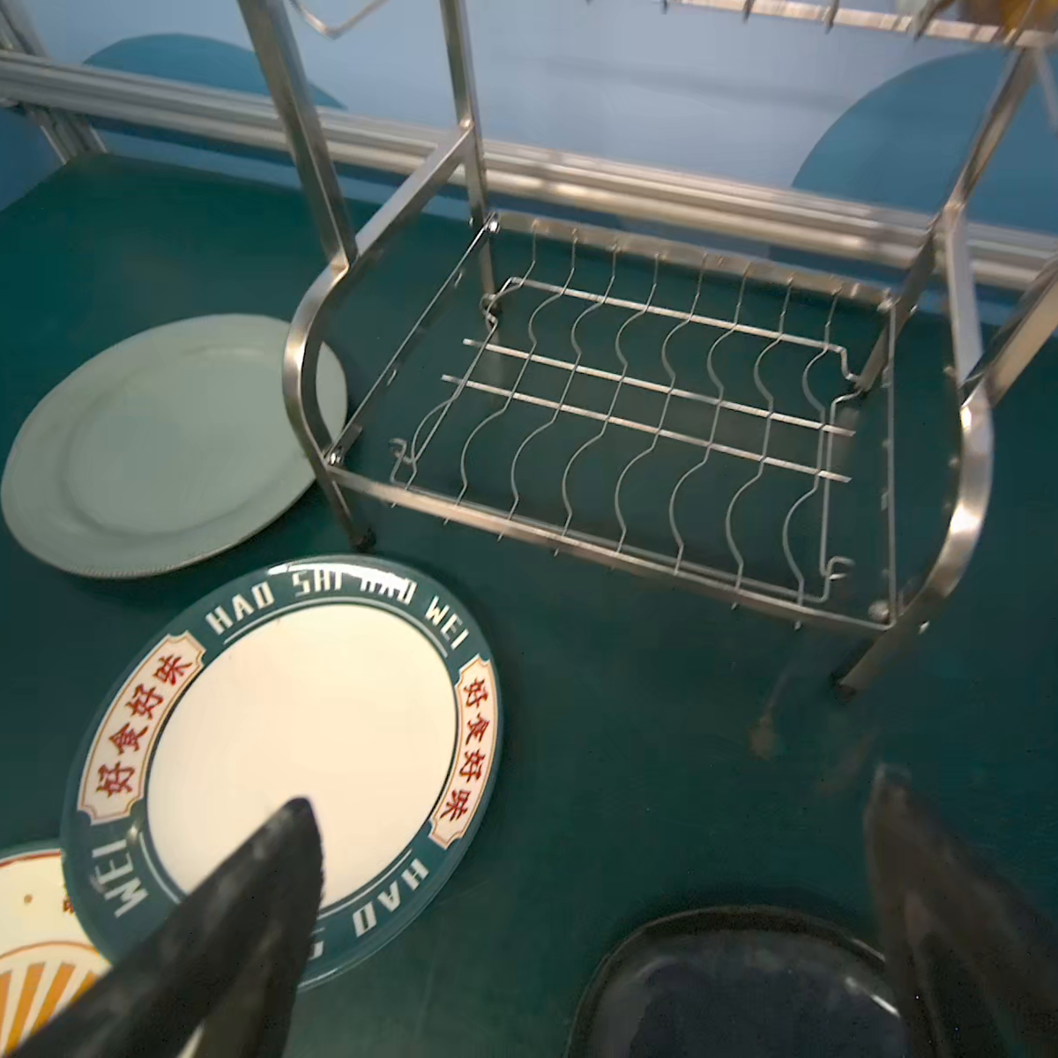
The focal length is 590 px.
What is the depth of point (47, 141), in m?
0.643
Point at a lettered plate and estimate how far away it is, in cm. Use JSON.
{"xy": [318, 685], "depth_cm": 33.3}
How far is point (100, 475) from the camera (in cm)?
41.0
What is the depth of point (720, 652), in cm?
35.5
